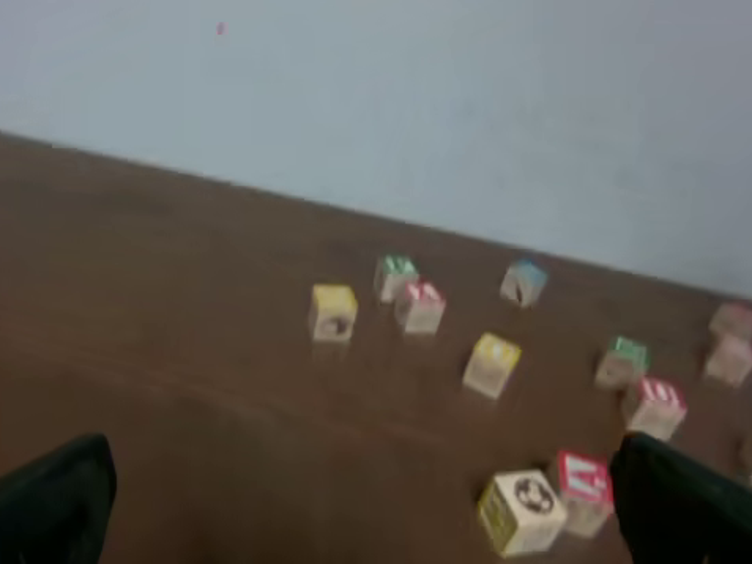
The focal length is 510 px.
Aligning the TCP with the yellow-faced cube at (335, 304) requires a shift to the left.
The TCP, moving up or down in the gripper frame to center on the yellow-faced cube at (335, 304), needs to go 0.111 m down.
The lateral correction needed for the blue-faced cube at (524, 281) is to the right.
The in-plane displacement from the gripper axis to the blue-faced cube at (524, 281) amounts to 0.159 m right and 0.145 m down.
